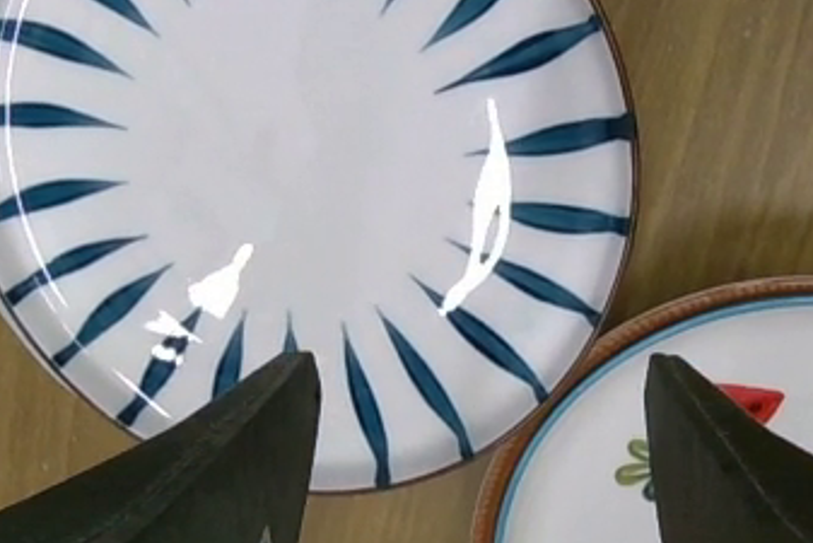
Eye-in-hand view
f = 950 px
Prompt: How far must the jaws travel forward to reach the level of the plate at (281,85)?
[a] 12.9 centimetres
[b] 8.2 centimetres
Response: [a]

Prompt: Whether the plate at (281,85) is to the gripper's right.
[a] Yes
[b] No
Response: [b]

